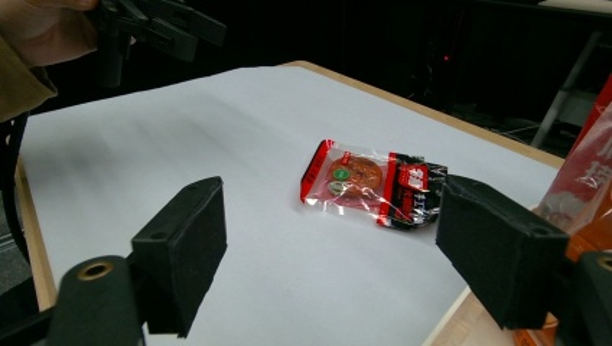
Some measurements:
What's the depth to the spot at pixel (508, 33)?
1771 millimeters.
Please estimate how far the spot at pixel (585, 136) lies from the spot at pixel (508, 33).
1988 millimeters.
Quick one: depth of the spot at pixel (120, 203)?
326 millimeters.
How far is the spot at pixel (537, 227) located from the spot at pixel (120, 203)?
356 millimeters.
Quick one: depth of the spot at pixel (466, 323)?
218 millimeters.
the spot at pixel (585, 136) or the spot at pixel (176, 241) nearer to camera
The spot at pixel (176, 241).
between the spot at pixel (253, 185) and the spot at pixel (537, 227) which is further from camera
The spot at pixel (253, 185).
